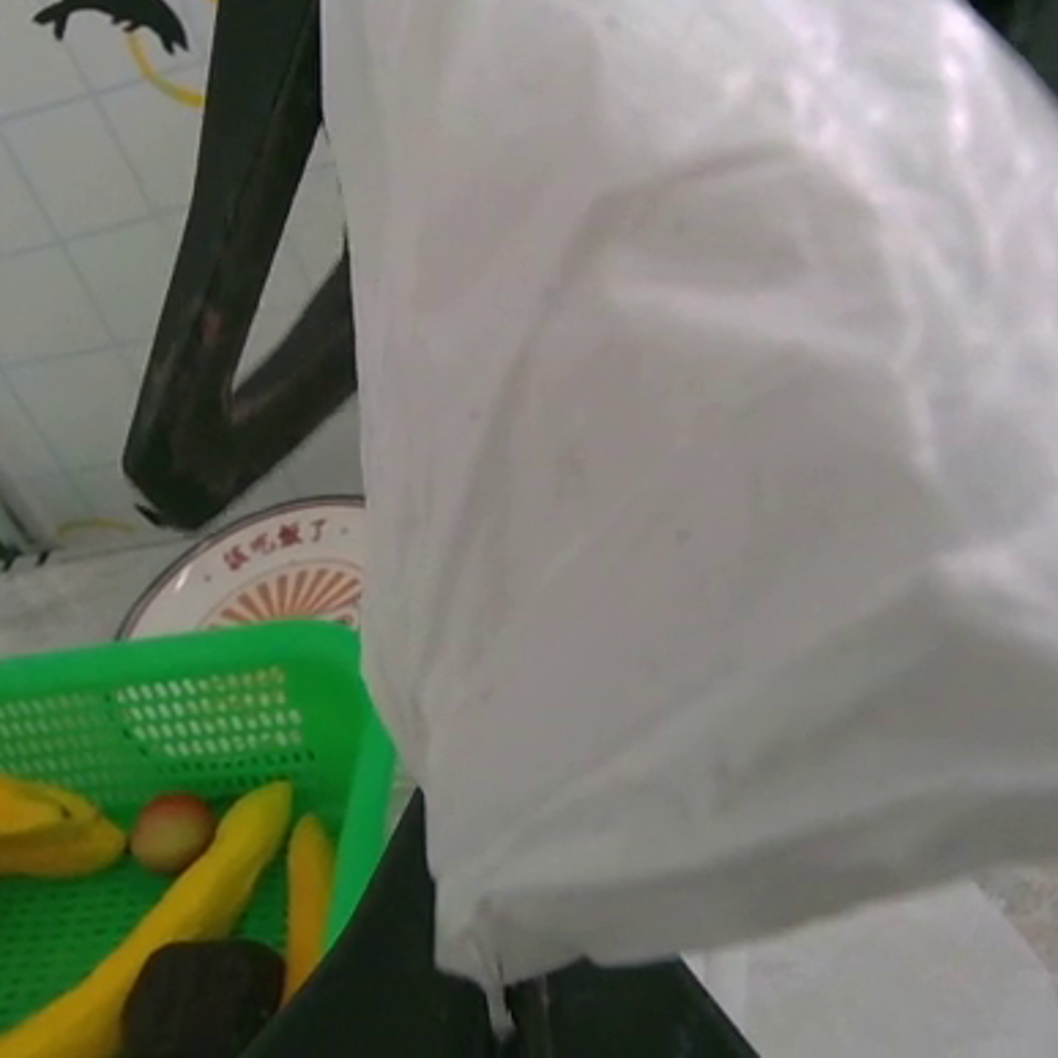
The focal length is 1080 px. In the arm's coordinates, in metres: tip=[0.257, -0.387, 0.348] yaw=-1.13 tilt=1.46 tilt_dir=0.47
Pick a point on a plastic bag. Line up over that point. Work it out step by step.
Plastic bag: pixel (851, 539)
Spot straight below the gripper: (501, 776)
Offset right in the picture ~ 0.031 m
Offset up in the picture ~ -0.015 m (measured parallel to the ground, though from here the point appears above the landing spot)
Picture right, in the arm's axes = (cos(yaw), sin(yaw)) = (cos(-1.13), sin(-1.13)) = (0.427, -0.904)
Picture up, in the arm's axes = (-sin(yaw), cos(yaw)) = (0.904, 0.427)
Move = offset right * picture right + offset up * picture up = 0.031 * (0.427, -0.904) + (-0.015) * (0.904, 0.427) = (0.000, -0.034) m
New position = tip + move = (0.257, -0.387) + (0.000, -0.034) = (0.257, -0.421) m
Distance to move = sqrt(0.000**2 + (-0.034)**2) = 0.034 m
Lined up before the move (within 0.02 m)? 0.034 >= 0.02, so no
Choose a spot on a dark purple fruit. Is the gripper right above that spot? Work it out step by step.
Dark purple fruit: pixel (200, 1001)
Spot straight below the gripper: (501, 776)
Offset right in the picture ~ -0.192 m
Offset up in the picture ~ 0.142 m (measured parallel to the ground, though from here the point appears below the landing spot)
Picture right, in the arm's axes = (cos(yaw), sin(yaw)) = (cos(-1.13), sin(-1.13)) = (0.427, -0.904)
Picture up, in the arm's axes = (-sin(yaw), cos(yaw)) = (0.904, 0.427)
Move = offset right * picture right + offset up * picture up = -0.192 * (0.427, -0.904) + 0.142 * (0.904, 0.427) = (0.046, 0.234) m
New position = tip + move = (0.257, -0.387) + (0.046, 0.234) = (0.303, -0.153) m
Distance to move = sqrt(0.046**2 + 0.234**2) = 0.238 m
Lined up (within 0.02 m)? 0.238 >= 0.02, so no
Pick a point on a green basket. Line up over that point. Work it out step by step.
Green basket: pixel (220, 714)
Spot straight below the gripper: (501, 776)
Offset right in the picture ~ -0.209 m
Offset up in the picture ~ 0.273 m
Picture right, in the arm's axes = (cos(yaw), sin(yaw)) = (cos(-1.13), sin(-1.13)) = (0.427, -0.904)
Picture up, in the arm's axes = (-sin(yaw), cos(yaw)) = (0.904, 0.427)
Move = offset right * picture right + offset up * picture up = -0.209 * (0.427, -0.904) + 0.273 * (0.904, 0.427) = (0.158, 0.306) m
New position = tip + move = (0.257, -0.387) + (0.158, 0.306) = (0.415, -0.081) m
Distance to move = sqrt(0.158**2 + 0.306**2) = 0.344 m
Lined up before the move (within 0.02 m)? 0.344 >= 0.02, so no
